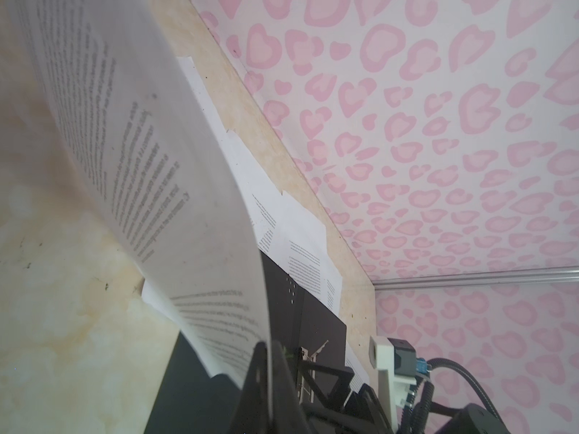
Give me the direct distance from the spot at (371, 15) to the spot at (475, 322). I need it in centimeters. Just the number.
88.6
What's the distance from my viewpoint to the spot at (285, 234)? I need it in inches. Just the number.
19.9
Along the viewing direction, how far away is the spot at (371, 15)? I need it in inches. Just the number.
16.4
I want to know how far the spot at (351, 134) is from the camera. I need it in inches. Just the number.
22.8
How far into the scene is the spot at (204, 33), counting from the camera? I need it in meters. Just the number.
0.409
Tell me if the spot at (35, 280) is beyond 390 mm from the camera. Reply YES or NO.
NO
